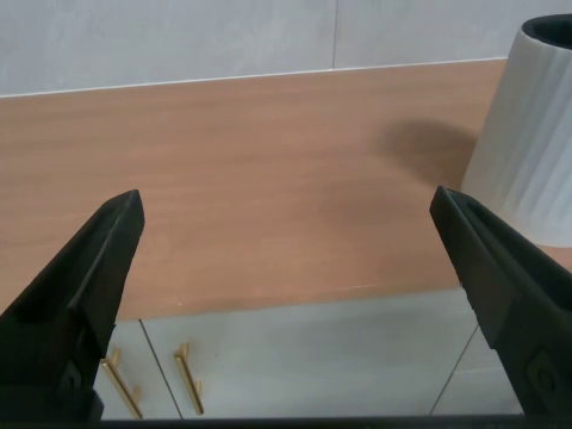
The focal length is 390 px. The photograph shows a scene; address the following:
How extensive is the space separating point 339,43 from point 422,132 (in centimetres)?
30.7

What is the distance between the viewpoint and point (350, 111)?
69.3 cm

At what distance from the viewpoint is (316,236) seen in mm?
447

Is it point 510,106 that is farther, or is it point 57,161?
point 57,161

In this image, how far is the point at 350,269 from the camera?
410 millimetres

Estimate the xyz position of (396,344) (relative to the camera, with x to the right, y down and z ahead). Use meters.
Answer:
(0.139, 0.165, 0.491)

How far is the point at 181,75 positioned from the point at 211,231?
1.599 feet

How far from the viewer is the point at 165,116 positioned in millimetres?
683

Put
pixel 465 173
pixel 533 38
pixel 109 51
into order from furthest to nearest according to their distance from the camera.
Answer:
pixel 109 51
pixel 465 173
pixel 533 38

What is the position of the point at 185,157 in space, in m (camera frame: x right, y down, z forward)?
(-0.153, -0.086, 0.574)

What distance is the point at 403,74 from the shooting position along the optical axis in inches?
32.65

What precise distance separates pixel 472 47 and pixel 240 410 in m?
0.866

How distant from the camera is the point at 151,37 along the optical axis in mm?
742

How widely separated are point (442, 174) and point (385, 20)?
0.426 meters

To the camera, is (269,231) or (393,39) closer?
(269,231)

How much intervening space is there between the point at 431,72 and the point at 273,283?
66.5 cm

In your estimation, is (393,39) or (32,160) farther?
(393,39)

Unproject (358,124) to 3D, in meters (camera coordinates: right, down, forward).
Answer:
(0.121, -0.152, 0.657)

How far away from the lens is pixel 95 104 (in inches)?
28.57

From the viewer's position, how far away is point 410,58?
0.857 meters

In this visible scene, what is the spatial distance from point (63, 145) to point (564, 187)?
26.64 inches

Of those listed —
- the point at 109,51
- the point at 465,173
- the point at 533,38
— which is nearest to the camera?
the point at 533,38

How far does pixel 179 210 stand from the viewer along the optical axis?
0.481 metres
